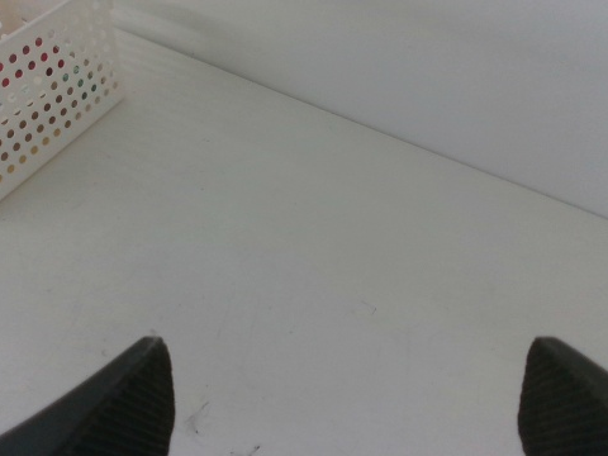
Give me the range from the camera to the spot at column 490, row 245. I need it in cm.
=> Approx. 53.7 cm
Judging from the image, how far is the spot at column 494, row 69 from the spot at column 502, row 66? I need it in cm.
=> Approx. 0.8 cm
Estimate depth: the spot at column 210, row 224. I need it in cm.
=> Approx. 54.7 cm
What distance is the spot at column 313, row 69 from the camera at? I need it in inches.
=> Approx. 25.2 in
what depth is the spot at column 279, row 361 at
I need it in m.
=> Approx. 0.450 m
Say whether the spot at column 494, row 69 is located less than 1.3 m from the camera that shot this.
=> Yes
